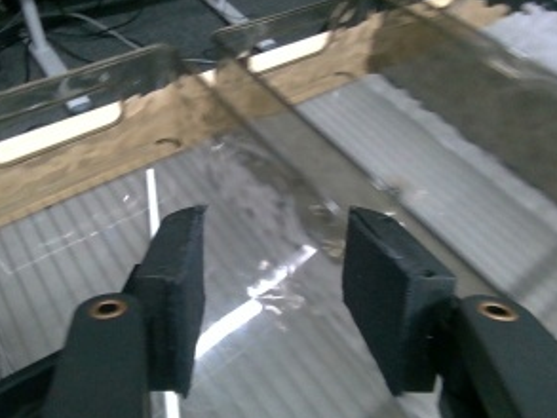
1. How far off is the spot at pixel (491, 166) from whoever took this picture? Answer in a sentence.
The range from the camera to the spot at pixel (491, 166) is 32.2 cm.
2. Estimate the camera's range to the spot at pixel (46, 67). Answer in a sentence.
From the lens, the spot at pixel (46, 67) is about 133.3 cm away.
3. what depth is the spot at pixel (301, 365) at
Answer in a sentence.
Along the camera's viewing axis, the spot at pixel (301, 365) is 21.8 cm out.
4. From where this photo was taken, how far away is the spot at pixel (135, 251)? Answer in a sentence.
Looking through the camera, the spot at pixel (135, 251) is about 24.1 cm away.
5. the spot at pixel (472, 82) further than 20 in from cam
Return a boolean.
False
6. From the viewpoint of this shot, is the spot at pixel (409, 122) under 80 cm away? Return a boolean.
True
